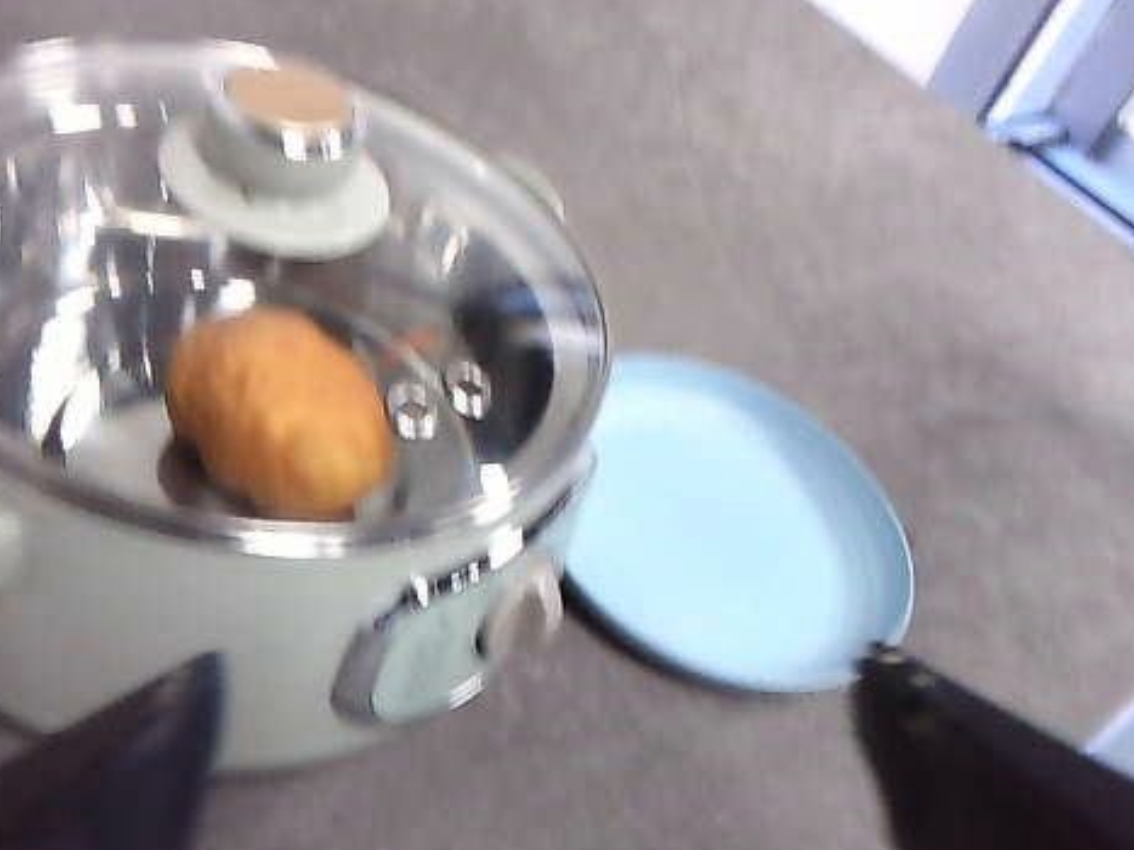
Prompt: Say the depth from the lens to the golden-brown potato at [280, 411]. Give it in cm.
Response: Maybe 36.9 cm.

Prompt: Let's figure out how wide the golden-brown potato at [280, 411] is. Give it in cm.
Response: Just about 6.5 cm.

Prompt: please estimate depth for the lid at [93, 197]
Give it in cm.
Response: About 40.6 cm from the camera.

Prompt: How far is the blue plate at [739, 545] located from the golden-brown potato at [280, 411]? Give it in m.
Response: Looks like 0.256 m.

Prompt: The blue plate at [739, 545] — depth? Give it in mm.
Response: Estimated at 538 mm.

